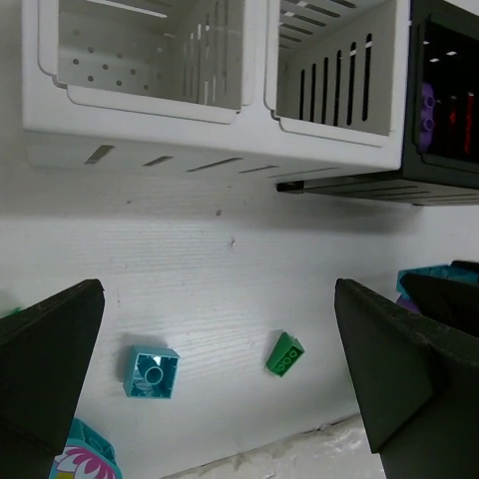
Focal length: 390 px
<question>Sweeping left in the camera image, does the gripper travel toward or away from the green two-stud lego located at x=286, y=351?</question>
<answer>away from</answer>
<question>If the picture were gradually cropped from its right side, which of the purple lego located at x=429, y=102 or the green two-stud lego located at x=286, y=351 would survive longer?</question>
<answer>the green two-stud lego</answer>
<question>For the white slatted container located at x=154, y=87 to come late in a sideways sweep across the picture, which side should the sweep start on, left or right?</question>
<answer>right</answer>
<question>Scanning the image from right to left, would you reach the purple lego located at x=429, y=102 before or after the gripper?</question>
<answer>before</answer>
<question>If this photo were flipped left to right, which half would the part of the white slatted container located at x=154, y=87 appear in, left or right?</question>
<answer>right</answer>
